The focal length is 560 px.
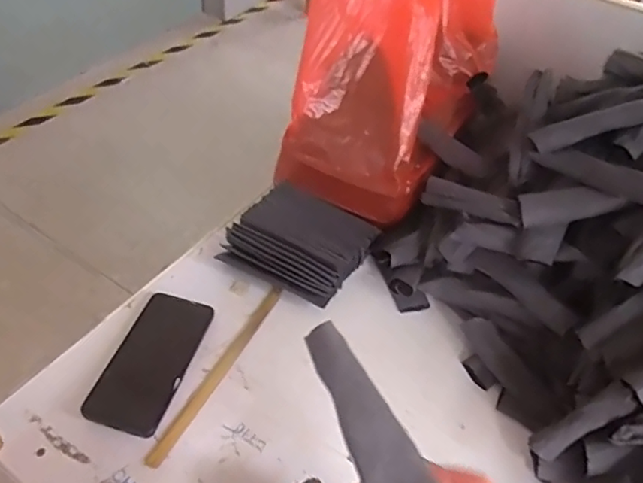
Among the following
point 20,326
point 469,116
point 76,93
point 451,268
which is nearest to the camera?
point 451,268

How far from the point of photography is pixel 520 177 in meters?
0.629

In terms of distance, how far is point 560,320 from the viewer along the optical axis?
0.586m

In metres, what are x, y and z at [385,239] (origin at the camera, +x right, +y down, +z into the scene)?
(0.082, -0.002, 0.713)

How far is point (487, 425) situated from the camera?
1.955ft

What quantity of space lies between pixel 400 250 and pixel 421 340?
0.112m

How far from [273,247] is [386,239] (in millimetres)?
144

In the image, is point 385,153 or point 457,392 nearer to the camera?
point 457,392

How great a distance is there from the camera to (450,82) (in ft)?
2.612

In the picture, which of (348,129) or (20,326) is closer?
(348,129)

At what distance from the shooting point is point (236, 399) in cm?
58.9

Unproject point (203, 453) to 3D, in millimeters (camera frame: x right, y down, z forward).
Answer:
(-115, 207, 547)

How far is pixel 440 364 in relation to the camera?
0.640 m

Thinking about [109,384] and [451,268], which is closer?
[109,384]

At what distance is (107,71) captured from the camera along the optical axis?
2490 mm

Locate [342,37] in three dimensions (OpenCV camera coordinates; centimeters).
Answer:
(2.6, -24.8, 68.1)

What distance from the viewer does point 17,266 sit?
5.235 ft

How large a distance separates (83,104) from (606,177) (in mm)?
2195

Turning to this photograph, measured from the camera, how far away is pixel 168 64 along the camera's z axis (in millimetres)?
2727

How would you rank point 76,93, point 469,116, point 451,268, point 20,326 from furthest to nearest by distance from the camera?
1. point 76,93
2. point 20,326
3. point 469,116
4. point 451,268

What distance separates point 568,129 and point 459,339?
0.864ft

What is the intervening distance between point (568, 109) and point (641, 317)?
250mm

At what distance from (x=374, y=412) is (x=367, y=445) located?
0.061ft
